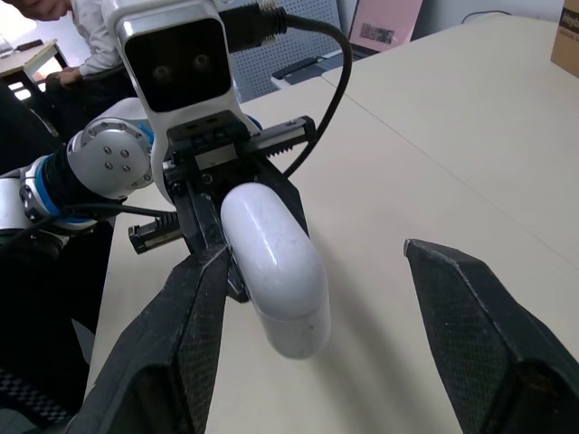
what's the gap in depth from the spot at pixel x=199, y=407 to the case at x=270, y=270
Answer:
About 2.0 centimeters.
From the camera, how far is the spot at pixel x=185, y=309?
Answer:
About 6.7 centimeters.
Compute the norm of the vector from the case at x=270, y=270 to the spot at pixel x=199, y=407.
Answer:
About 3.4 centimeters.
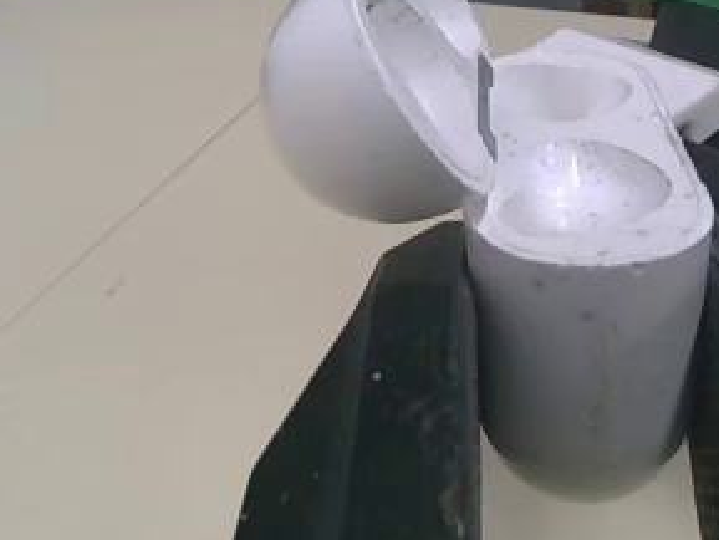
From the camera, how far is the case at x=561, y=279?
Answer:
About 7.3 centimeters.
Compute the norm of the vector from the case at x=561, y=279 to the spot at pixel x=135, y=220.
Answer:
About 33.7 centimeters.
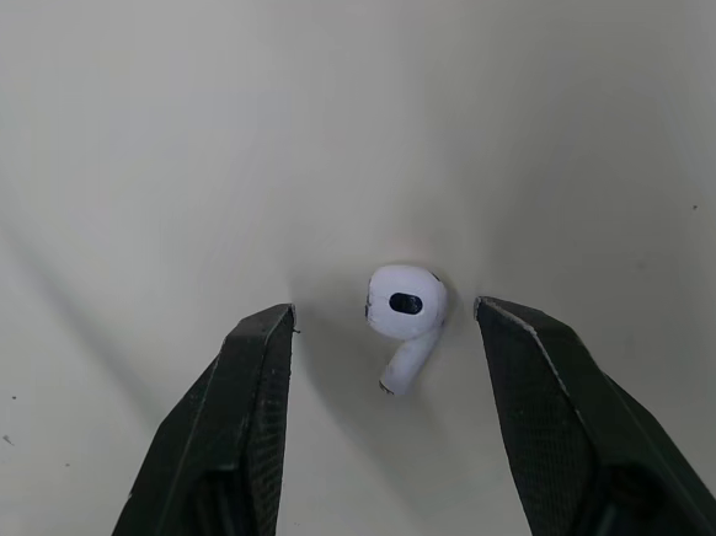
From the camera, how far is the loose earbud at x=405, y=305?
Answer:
About 9.8 centimeters.
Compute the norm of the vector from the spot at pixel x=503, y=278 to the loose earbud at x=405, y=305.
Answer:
About 2.1 centimeters.
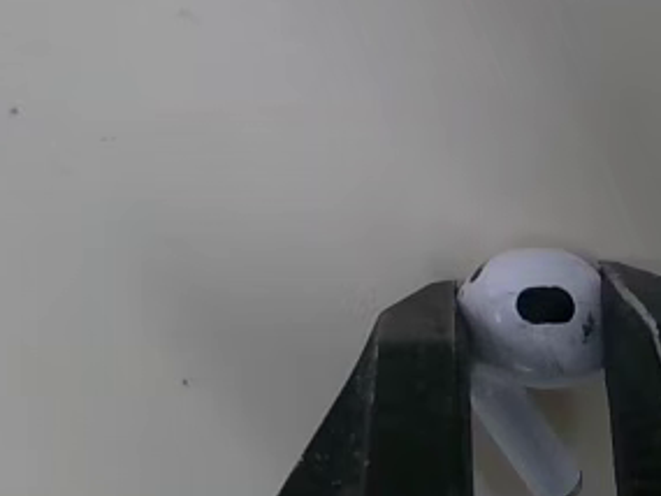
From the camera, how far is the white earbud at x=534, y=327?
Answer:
About 9.2 centimeters.
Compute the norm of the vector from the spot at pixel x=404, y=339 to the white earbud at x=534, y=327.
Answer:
About 1.9 centimeters.
